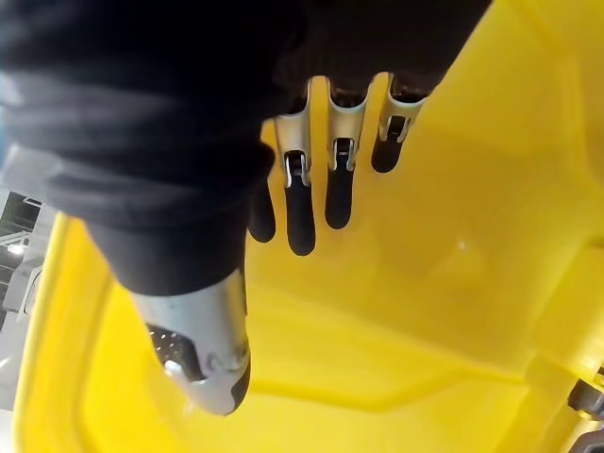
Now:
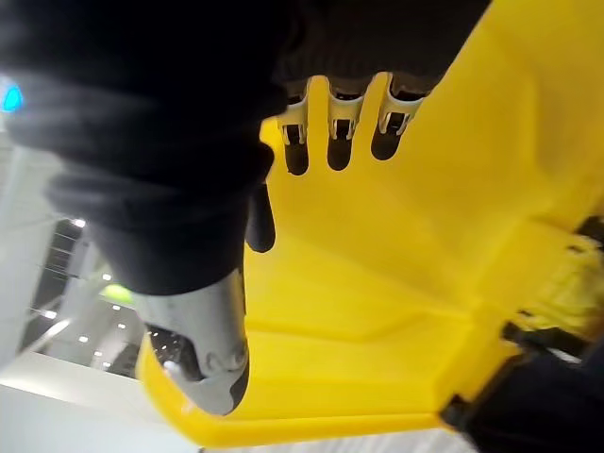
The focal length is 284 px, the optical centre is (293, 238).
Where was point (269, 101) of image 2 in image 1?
on the gripper
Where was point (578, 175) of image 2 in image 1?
out of view
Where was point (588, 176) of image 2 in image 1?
out of view
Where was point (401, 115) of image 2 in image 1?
on the gripper
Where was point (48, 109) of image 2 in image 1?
on the gripper
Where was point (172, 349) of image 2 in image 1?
on the gripper
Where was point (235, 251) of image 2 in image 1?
on the gripper
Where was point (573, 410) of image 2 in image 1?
out of view
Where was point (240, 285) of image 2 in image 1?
on the gripper
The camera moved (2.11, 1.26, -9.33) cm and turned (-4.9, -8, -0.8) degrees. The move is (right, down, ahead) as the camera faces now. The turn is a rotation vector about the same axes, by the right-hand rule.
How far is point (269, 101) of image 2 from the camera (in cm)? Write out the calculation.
Same point in image 1: it moves with the camera, so can't triangulate
Depth by eye ≈ 5.3 cm
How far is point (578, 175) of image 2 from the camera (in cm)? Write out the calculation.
Same point in image 1: out of view, so can't triangulate
Depth by eye ≈ 22.0 cm
